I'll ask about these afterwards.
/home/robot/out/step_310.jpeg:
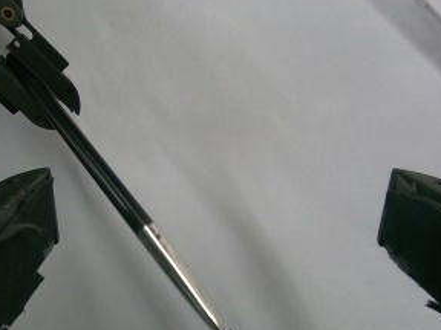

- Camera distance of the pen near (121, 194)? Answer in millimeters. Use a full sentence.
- Looking through the camera, the pen near (121, 194) is about 132 millimetres away.
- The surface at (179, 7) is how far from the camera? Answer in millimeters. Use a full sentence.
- The depth of the surface at (179, 7) is 230 millimetres.
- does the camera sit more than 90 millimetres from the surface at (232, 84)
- yep
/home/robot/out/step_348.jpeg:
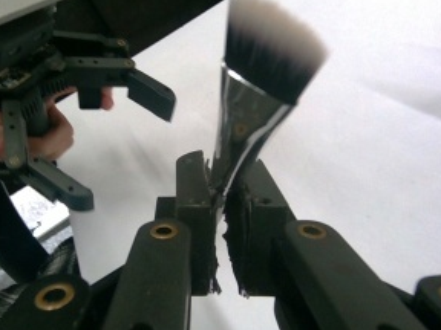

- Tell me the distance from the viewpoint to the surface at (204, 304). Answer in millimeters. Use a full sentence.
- The surface at (204, 304) has a depth from the camera of 224 millimetres.
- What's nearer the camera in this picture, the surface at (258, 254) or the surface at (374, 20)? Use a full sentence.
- Of the surface at (374, 20) and the surface at (258, 254), the one nearer the lens is the surface at (258, 254).
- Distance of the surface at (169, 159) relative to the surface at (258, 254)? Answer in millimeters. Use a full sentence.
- The actual distance between the surface at (258, 254) and the surface at (169, 159) is close to 259 millimetres.
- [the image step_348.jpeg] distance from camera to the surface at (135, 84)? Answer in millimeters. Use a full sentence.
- The surface at (135, 84) is at a depth of 233 millimetres.
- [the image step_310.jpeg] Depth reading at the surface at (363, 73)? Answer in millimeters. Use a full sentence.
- The photo places the surface at (363, 73) at a depth of 209 millimetres.
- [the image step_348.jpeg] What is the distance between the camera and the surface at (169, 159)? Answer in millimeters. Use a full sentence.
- The surface at (169, 159) appears at a camera distance of 329 millimetres.
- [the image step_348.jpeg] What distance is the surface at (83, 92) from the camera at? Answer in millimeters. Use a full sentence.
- The distance from the camera to the surface at (83, 92) is 233 millimetres.
